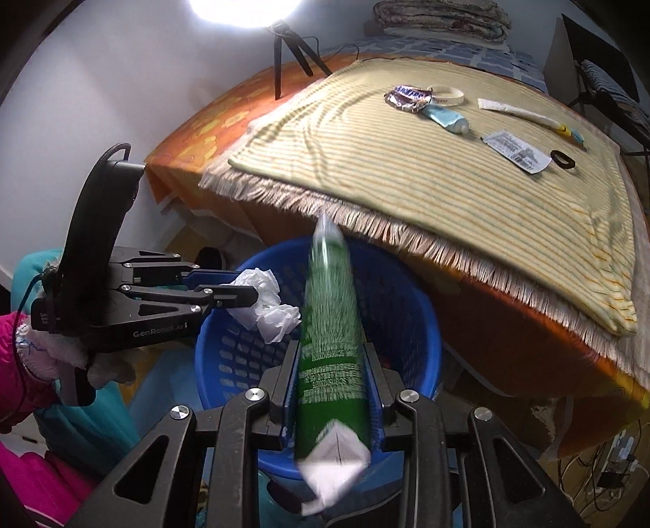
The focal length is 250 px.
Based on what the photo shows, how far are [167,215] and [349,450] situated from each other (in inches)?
36.83

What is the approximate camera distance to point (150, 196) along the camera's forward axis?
654 mm

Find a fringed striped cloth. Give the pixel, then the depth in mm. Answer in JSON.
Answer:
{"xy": [447, 195], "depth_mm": 194}

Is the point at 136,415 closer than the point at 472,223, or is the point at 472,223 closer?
the point at 472,223

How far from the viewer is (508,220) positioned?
6.71 inches

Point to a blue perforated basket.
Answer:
(406, 325)

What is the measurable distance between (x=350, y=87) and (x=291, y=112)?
4.91 inches

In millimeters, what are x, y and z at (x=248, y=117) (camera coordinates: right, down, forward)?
(-159, -333, 408)

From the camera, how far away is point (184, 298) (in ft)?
0.466

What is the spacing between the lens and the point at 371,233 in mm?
200

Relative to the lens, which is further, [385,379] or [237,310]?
[237,310]

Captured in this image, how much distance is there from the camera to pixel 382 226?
0.200m

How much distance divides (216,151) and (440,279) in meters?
0.408

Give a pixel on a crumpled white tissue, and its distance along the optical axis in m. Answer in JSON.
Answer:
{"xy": [268, 305], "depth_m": 0.214}

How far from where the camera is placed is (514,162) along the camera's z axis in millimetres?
191

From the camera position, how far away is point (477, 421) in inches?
2.39

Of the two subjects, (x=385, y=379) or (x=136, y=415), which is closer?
(x=385, y=379)

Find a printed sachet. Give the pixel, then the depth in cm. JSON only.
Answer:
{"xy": [516, 152], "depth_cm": 19.6}

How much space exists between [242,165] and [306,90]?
0.252m

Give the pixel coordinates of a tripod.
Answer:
(280, 61)

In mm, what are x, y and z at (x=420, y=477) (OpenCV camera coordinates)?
(23, 47, 44)

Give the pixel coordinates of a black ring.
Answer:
(562, 159)

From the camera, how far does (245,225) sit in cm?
43.1
